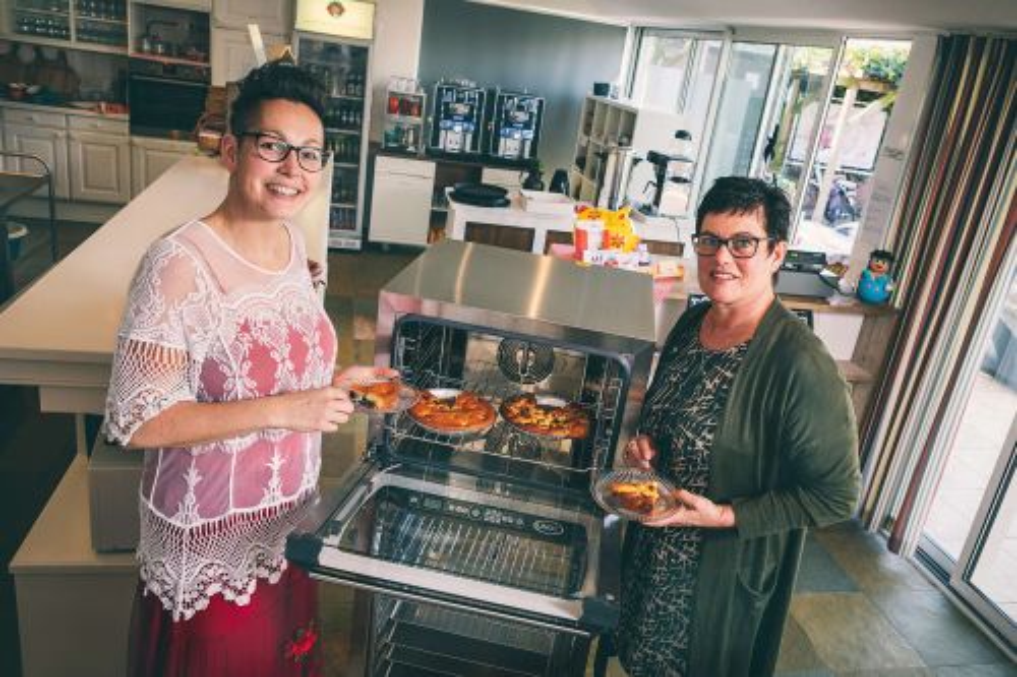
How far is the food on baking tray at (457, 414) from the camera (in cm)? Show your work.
Endpoints: (408, 410), (496, 414)
Actual size ≈ 20.3 cm
Size in the image = √((496 − 408)² + (414 − 410)²) = 88 px
Focal length ≈ 770 px
Distance from the camera = focal length × actual size / size in the image = 770 × 20.3 / 88 = 177.6 cm
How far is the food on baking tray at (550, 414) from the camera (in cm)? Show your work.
Endpoints: (500, 407), (589, 427)
Actual size ≈ 21.5 cm
Size in the image = √((589 − 500)² + (427 − 407)²) = 91 px
Distance from the camera = focal length × actual size / size in the image = 770 × 21.5 / 91 = 181.9 cm
